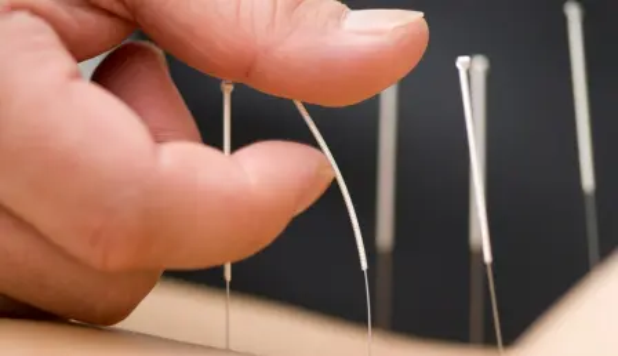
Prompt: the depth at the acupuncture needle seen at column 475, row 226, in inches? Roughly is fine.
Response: 9 inches

